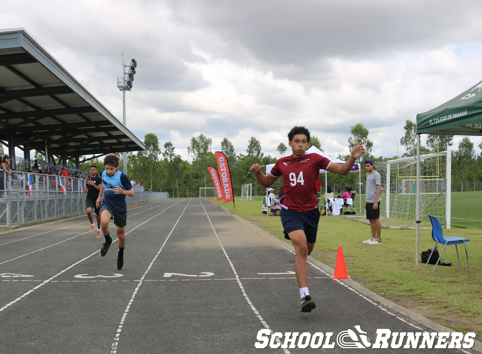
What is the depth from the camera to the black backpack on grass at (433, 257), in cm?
707.0
